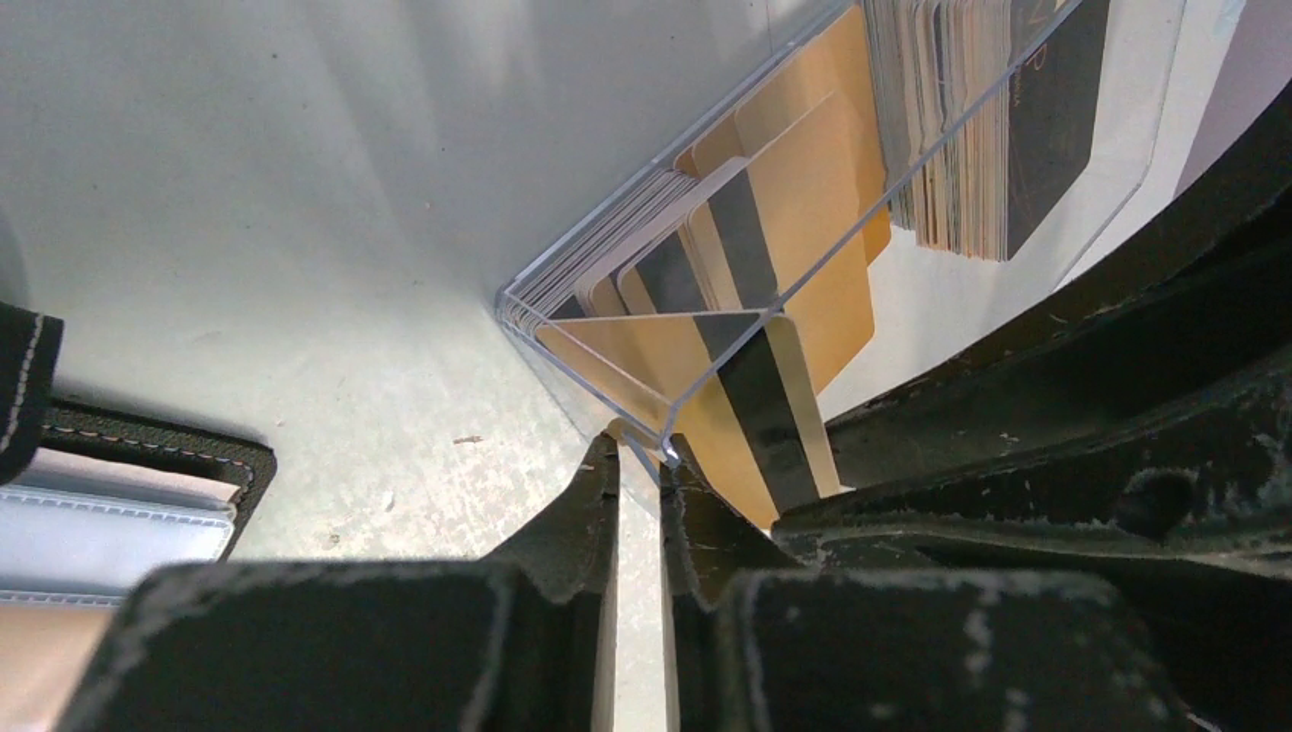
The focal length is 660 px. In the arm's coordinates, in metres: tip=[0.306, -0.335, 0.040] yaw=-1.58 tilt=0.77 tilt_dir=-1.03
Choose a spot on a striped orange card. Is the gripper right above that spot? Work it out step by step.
Striped orange card: at (754, 404)
Where the gripper would land: (559, 390)
Offset right in the picture ≈ 0.008 m
Offset up in the picture ≈ 0.022 m (measured in the arm's xy plane; from this camera angle, the point appears below the landing spot)
Picture right, in the arm's axes = (cos(yaw), sin(yaw)) = (cos(-1.58), sin(-1.58)) = (-0.009, -1.000)
Picture up, in the arm's axes = (-sin(yaw), cos(yaw)) = (1.000, -0.009)
Move = offset right × picture right + offset up × picture up = 0.008 × (-0.009, -1.000) + 0.022 × (1.000, -0.009) = (0.022, -0.008) m
Goal = tip + move = (0.306, -0.335) + (0.022, -0.008) = (0.328, -0.343) m
Length of the move = √(0.022² + (-0.008)²) = 0.023 m
Lined up (within 0.02 m)? 0.023 ≥ 0.02, so no
